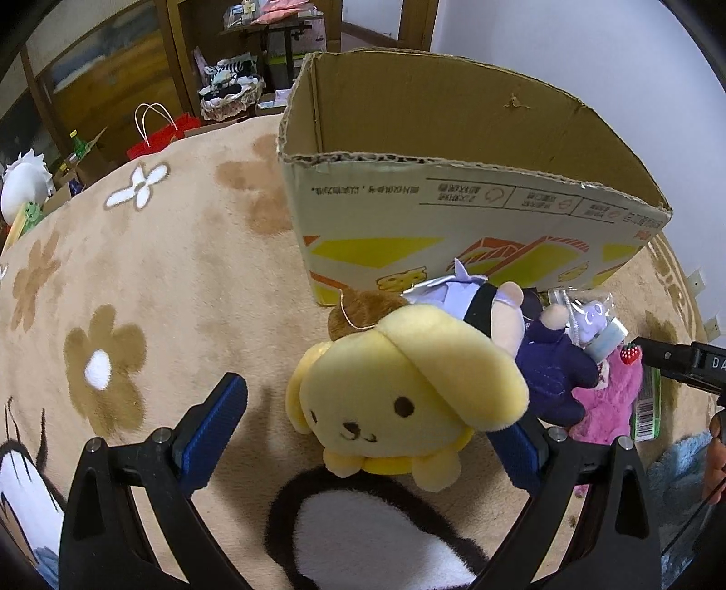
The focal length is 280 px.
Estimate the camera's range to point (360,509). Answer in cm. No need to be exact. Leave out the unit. 12
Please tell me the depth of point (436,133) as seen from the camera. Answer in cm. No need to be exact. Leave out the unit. 20
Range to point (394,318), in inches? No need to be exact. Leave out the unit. 4
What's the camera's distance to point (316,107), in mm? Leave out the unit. 173
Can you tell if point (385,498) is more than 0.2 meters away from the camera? No
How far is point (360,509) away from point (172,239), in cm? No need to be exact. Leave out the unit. 24
